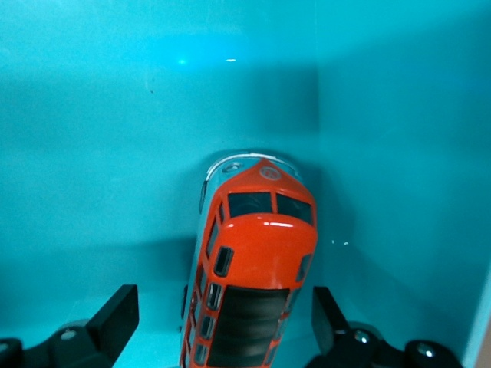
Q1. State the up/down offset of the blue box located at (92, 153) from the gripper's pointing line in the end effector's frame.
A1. up by 7.7 cm

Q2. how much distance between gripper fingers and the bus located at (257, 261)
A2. 5.8 cm

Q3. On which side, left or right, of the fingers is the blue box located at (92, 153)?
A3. left

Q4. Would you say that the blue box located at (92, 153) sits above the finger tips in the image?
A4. yes

